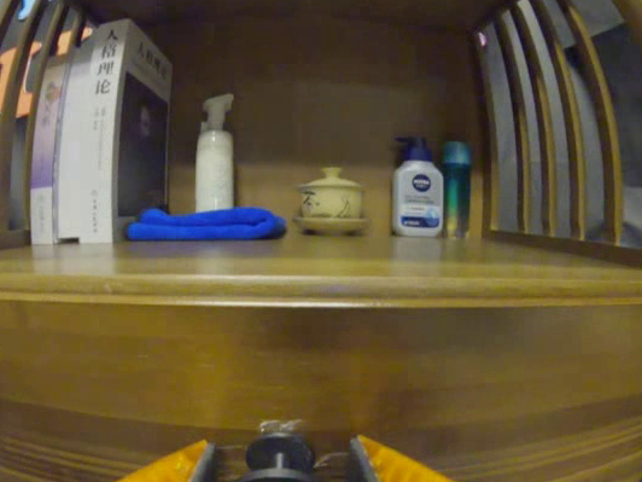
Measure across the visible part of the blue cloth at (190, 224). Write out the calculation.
Real size ≈ 14.2 cm
Opposite edges: (129, 225), (284, 223)
Size in pixels = √((284 − 129)² + (225 − 223)²) = 155 px
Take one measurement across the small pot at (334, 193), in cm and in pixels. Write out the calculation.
Real size ≈ 6.5 cm
Opposite edges: (301, 192), (362, 192)
Size in pixels = 362 − 301 = 61 px
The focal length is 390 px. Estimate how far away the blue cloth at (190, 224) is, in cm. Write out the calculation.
Distance from the camera = focal length × real size / size in pixels = 390 × 14.2 / 155 = 35.7 cm
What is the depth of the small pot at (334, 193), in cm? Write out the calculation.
Distance from the camera = focal length × real size / size in pixels = 390 × 6.5 / 61 = 41.6 cm
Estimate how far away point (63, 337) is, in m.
0.140
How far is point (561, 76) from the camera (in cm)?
23.6
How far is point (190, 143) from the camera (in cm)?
45.7
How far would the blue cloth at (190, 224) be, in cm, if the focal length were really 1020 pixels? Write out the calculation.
Distance from the camera = focal length × real size / size in pixels = 1020 × 14.2 / 155 = 93.4 cm
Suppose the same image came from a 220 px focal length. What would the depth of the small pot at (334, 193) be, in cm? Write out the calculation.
Distance from the camera = focal length × real size / size in pixels = 220 × 6.5 / 61 = 23.4 cm
